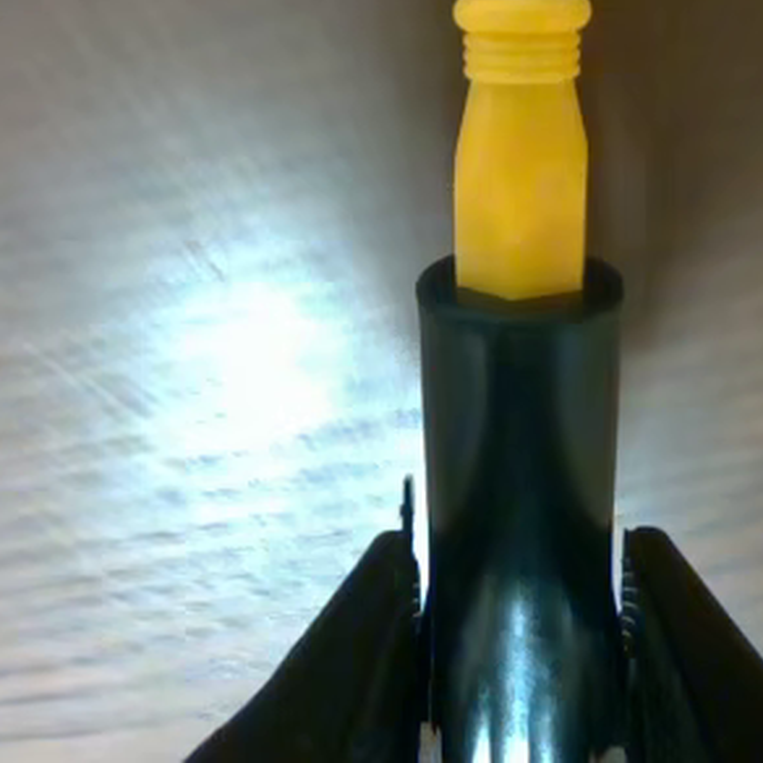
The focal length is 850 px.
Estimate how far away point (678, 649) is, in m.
0.07
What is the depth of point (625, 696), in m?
0.09
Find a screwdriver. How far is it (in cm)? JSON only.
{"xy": [523, 150], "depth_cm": 7.9}
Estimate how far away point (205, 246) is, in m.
0.11
